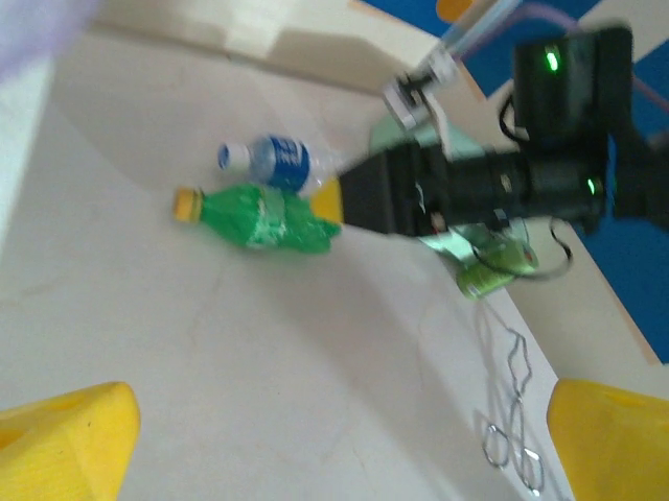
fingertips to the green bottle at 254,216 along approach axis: 11.0 inches.
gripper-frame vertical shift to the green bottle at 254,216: Down by 2.5 inches.
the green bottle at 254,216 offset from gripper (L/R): Left by 3.0 inches.
